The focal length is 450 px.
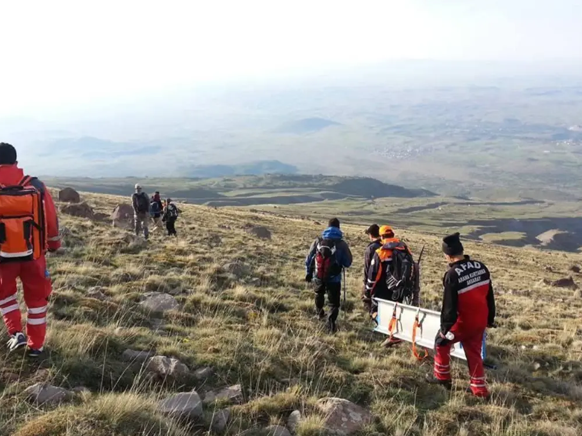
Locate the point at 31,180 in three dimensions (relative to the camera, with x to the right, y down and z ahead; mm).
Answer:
(-3324, -482, 5796)

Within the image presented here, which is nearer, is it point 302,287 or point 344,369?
point 344,369

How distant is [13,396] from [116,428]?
1279mm

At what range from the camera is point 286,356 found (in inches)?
273

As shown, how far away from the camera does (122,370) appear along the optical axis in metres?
5.72

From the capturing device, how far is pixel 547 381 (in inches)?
303

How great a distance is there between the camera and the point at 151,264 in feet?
39.0

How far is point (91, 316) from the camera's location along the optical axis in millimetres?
7481

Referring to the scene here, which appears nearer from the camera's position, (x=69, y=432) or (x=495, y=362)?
(x=69, y=432)

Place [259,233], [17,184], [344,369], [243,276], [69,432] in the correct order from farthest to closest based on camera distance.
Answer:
[259,233], [243,276], [344,369], [17,184], [69,432]

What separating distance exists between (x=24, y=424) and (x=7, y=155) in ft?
10.7

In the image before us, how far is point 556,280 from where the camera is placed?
86.6 feet

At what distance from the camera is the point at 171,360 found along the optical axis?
19.4 ft

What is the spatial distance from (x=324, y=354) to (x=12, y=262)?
4.66 meters

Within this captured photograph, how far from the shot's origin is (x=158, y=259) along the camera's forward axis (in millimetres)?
12561

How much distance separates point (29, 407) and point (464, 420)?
500 centimetres

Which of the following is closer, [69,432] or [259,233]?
[69,432]

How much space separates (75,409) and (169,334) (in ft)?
9.76

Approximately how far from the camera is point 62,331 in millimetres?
6243

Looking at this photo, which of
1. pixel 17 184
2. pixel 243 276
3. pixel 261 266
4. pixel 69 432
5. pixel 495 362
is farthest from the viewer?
pixel 261 266

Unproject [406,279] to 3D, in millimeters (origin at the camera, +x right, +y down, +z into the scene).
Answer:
(2400, 1285, 9468)

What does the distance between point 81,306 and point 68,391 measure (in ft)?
10.3

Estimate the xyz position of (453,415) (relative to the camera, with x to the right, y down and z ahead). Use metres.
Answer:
(2.08, 2.53, 5.84)
